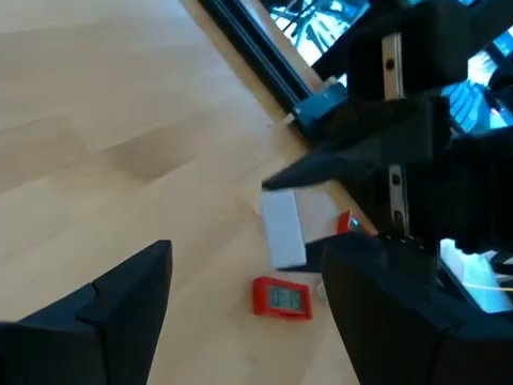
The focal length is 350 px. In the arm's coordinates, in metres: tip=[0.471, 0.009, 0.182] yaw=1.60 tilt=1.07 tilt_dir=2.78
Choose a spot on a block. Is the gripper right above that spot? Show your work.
Block: at (283, 227)
Where the gripper would land: (75, 348)
Gap right in the picture ≈ 0.040 m
Gap up in the picture ≈ 0.032 m
Picture right, in the arm's axes = (cos(yaw), sin(yaw)) = (cos(1.60), sin(1.60)) = (-0.029, 1.000)
Picture up, in the arm's axes = (-sin(yaw), cos(yaw)) = (-1.000, -0.029)
Move = gap right · picture right + gap up · picture up = 0.040 · (-0.029, 1.000) + 0.032 · (-1.000, -0.029) = (-0.033, 0.039) m
New position = tip + move = (0.471, 0.009) + (-0.033, 0.039) = (0.438, 0.048) m
Length of the move = √((-0.033)² + 0.039²) = 0.051 m
Lined up (within 0.02 m)? 0.051 ≥ 0.02, so no
